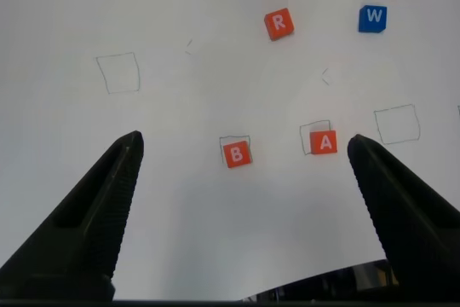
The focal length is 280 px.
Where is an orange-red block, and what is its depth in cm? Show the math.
Position in the image: (323, 137)
Endpoints: (311, 143), (336, 141)
Apparent size = √((336 - 311)² + (143 - 141)²) = 25 px
True size ≈ 3.1 cm
Distance = focal length · true size / apparent size = 280 · 3.1 / 25 = 34.7 cm
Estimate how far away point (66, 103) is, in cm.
35.2
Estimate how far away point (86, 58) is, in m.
0.352
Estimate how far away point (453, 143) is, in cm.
38.2
